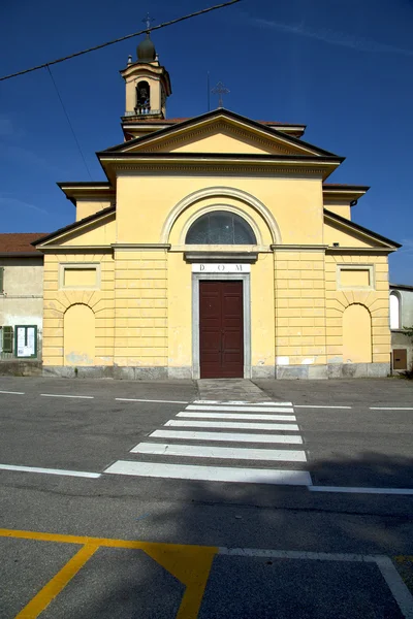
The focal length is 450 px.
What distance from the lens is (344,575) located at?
3059 millimetres

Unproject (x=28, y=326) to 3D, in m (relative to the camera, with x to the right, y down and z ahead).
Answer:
(-7.91, 0.76, 20.06)

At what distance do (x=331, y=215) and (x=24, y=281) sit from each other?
45.0ft

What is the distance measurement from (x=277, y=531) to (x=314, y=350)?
1316 cm

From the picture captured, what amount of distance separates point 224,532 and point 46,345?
568 inches

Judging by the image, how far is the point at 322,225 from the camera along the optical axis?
16891 millimetres

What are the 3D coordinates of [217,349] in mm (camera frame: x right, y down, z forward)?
(394, 1444, 16406)

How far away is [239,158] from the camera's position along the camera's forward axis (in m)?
16.6

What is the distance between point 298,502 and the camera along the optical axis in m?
4.42

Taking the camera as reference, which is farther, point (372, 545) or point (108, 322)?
point (108, 322)

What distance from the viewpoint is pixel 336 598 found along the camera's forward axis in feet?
9.13

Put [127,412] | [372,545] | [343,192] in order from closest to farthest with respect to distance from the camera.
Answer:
[372,545]
[127,412]
[343,192]

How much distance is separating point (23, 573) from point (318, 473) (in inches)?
138

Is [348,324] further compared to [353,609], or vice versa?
[348,324]

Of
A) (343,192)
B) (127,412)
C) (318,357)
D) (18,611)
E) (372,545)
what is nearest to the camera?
(18,611)

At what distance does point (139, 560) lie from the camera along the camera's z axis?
321 cm

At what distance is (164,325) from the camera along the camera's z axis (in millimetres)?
16109

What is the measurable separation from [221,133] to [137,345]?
8.59 metres

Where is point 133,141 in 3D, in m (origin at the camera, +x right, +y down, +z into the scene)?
(-2.64, -6.09, 16.39)

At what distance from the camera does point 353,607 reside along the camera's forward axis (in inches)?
106

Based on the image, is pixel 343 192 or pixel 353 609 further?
pixel 343 192

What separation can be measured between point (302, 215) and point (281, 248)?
1.54 metres

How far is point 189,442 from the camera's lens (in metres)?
6.91
